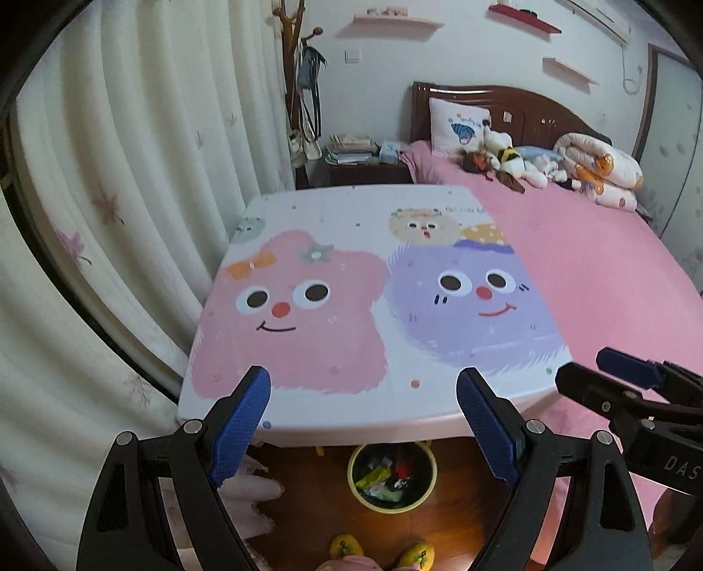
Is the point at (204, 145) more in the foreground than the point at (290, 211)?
Yes.
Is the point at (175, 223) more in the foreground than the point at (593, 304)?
Yes.
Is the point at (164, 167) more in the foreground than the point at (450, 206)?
Yes.
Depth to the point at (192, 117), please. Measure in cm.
43.6
